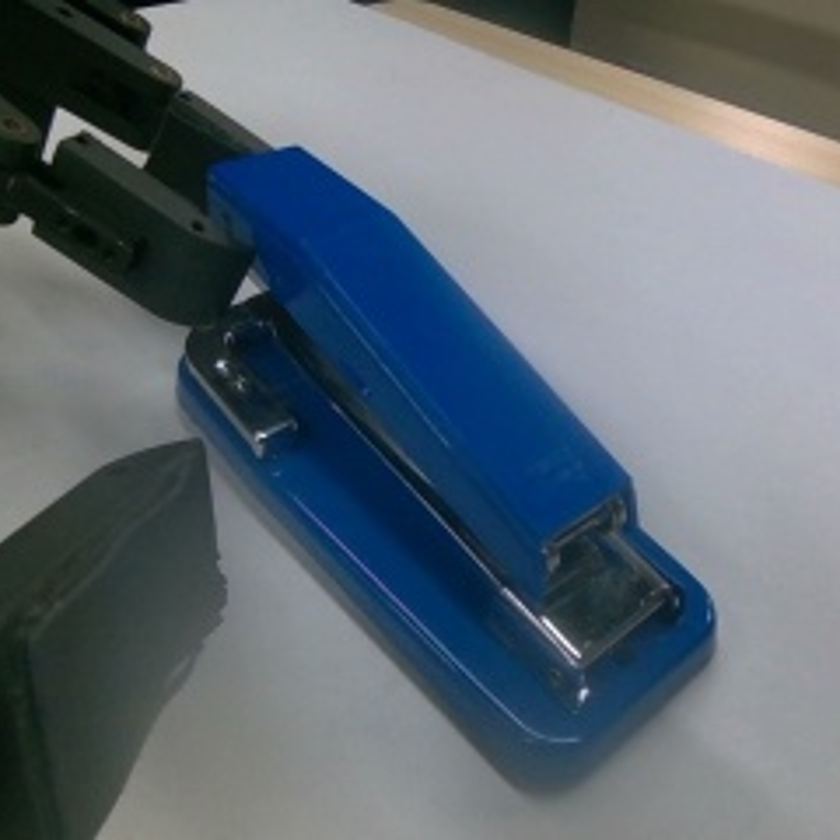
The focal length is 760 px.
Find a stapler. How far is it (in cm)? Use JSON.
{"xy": [376, 411], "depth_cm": 14.3}
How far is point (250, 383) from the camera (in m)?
0.17
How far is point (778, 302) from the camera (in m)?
0.23
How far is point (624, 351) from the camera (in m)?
0.21
